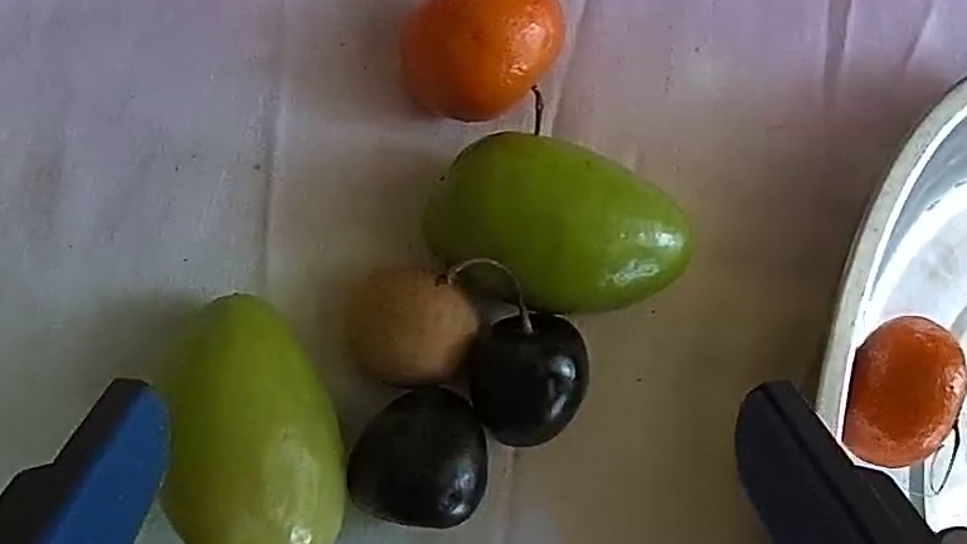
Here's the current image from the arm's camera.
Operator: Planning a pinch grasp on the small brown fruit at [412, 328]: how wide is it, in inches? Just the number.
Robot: 1.0
